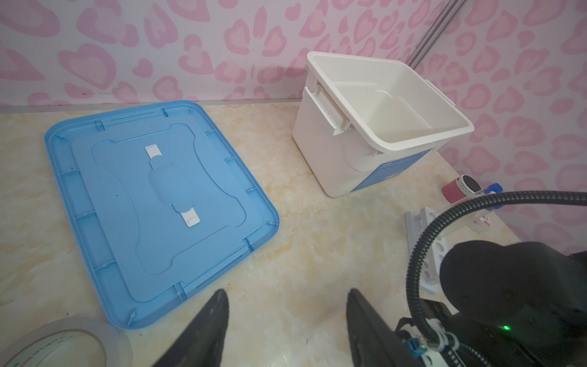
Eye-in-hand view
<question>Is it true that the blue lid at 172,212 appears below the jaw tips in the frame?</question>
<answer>no</answer>
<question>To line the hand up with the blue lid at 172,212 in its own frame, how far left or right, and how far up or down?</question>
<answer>17.1 centimetres left, 9.1 centimetres down</answer>
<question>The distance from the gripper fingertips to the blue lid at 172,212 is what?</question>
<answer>28.2 centimetres</answer>
